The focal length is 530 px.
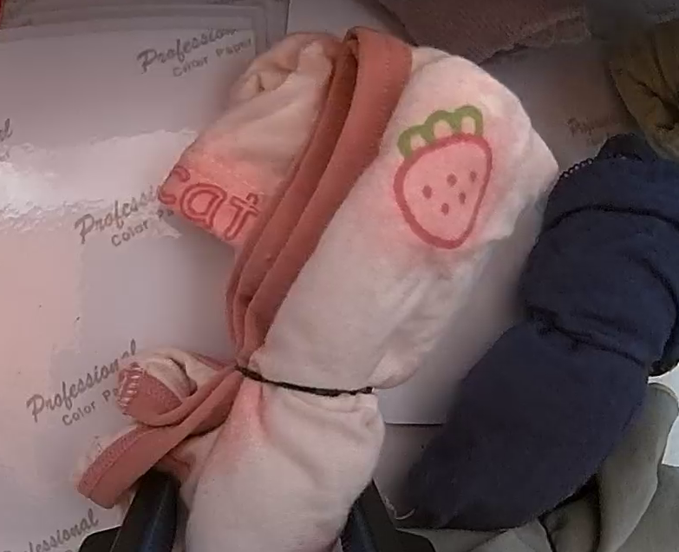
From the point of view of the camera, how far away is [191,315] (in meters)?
0.146

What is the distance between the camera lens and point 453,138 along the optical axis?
9.4 centimetres

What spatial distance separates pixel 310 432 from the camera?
0.314 ft

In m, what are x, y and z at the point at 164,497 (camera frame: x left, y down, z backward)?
(0.035, 0.045, -0.099)

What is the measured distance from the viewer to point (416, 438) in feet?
0.555

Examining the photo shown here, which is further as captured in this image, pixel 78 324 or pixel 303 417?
pixel 78 324

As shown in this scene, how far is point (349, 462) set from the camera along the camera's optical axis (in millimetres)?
98

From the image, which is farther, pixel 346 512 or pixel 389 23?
pixel 389 23

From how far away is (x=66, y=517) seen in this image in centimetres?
13.3

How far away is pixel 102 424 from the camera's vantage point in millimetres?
138

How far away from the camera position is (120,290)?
0.140 meters

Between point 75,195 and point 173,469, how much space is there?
0.081 m

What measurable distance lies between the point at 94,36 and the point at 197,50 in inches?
1.23

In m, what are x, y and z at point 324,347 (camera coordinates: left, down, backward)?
(0.003, 0.013, -0.096)

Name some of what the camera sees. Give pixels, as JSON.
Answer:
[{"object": "rolled navy garment", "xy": [581, 339]}]

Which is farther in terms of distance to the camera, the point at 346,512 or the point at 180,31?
the point at 180,31

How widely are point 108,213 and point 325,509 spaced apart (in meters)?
0.098

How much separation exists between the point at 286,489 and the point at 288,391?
19 mm
